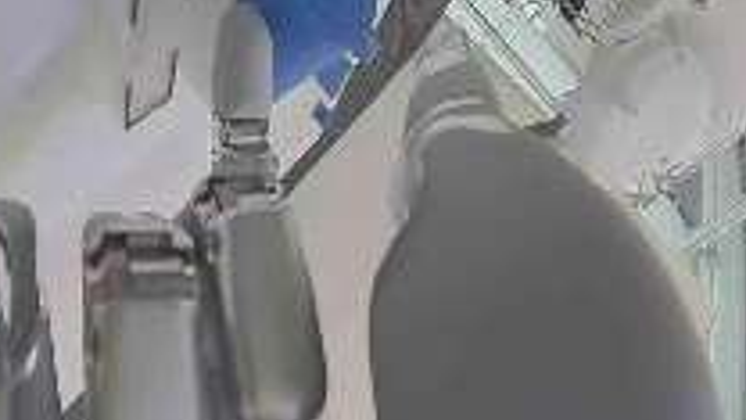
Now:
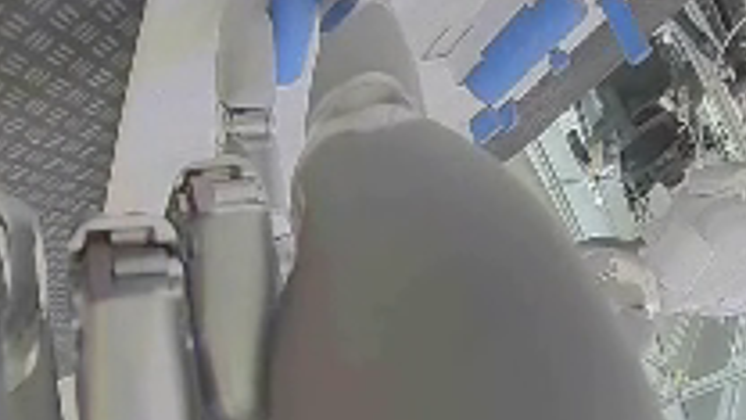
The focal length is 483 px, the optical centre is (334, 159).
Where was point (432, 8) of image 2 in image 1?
[107, 68]
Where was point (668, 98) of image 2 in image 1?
out of view
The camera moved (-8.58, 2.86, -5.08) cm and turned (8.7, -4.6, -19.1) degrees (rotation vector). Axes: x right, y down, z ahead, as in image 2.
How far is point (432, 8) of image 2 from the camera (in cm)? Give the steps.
Same point in image 1: (107, 68)
Lens distortion: too large to triangulate
Estimated depth ≈ 18.6 cm
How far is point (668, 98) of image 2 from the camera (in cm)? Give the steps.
Same point in image 1: out of view, so can't triangulate
Estimated depth ≈ 148.3 cm
